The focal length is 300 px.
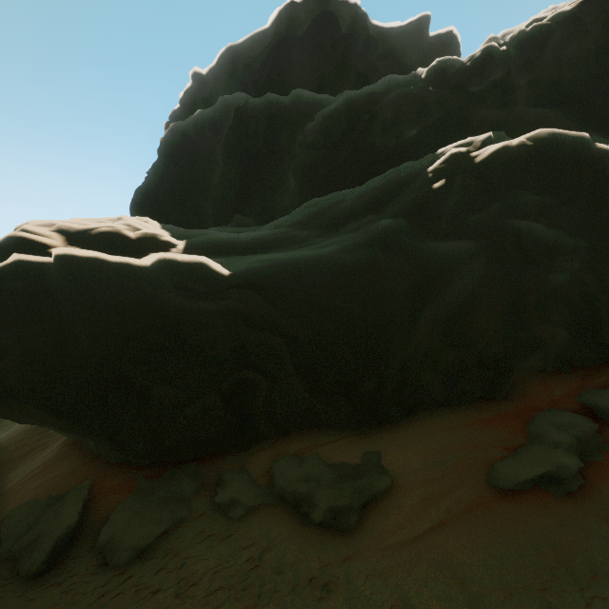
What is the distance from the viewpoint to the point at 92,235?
11594 millimetres

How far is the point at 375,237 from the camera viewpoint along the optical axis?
378 inches

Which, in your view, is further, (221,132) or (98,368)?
(221,132)

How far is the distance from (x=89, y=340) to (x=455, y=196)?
1357 centimetres

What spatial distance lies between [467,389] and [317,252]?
254 inches

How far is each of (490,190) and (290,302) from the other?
9000 millimetres

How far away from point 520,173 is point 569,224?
2788 millimetres

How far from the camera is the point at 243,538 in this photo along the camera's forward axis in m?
8.20

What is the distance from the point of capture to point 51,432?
15.7m

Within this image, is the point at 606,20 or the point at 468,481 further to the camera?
the point at 606,20

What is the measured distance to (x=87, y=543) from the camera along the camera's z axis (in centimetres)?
870

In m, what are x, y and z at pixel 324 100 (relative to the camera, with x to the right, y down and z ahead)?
(1.95, -19.46, 29.03)

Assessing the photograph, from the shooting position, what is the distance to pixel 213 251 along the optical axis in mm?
12359

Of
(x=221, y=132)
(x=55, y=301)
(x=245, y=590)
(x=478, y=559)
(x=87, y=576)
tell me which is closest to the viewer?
(x=478, y=559)

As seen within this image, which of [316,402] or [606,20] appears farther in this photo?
[606,20]

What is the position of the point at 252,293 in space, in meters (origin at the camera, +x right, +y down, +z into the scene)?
(-1.55, -0.33, 9.12)

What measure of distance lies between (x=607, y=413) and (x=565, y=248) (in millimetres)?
5198

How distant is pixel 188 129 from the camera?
26125mm

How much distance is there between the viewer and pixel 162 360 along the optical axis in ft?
32.1

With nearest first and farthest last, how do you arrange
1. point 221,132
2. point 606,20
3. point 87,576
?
1. point 87,576
2. point 606,20
3. point 221,132

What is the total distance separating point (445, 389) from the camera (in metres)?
9.92

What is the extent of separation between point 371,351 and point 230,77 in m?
48.4

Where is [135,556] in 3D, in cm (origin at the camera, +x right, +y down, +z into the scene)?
(-454, 677, 819)
